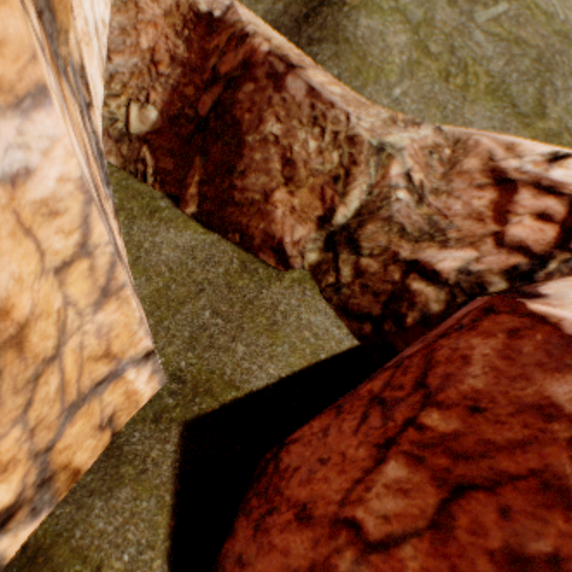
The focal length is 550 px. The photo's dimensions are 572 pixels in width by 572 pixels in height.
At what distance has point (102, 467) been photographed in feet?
23.9

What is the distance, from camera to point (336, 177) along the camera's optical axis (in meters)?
10.4

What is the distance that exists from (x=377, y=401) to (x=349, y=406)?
1.32 feet

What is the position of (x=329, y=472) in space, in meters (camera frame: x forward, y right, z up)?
(6.11, 0.46, -2.11)

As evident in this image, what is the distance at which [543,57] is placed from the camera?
14761 millimetres

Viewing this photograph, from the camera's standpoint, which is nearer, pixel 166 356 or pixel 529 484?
pixel 529 484

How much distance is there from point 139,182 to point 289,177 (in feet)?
10.7

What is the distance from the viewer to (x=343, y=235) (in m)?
10.1

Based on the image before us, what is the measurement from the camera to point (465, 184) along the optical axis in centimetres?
1024

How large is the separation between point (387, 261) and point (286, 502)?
15.1 ft

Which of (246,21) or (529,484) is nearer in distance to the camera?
(529,484)

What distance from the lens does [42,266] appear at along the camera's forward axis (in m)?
5.30

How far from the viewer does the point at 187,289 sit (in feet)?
32.0

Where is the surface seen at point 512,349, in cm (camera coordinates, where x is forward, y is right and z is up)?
(590, 222, -69)

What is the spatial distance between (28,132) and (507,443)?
508 centimetres

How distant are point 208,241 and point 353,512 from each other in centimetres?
628

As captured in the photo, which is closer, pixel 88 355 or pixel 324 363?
pixel 88 355

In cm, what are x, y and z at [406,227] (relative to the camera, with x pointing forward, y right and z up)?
(978, 193, 91)

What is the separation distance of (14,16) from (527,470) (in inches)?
220

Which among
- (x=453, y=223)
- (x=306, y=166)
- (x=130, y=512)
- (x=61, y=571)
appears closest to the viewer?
(x=61, y=571)

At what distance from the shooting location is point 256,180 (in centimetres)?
1053

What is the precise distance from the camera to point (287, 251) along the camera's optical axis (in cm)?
1007

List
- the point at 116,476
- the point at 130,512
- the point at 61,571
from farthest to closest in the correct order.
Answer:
the point at 116,476 → the point at 130,512 → the point at 61,571
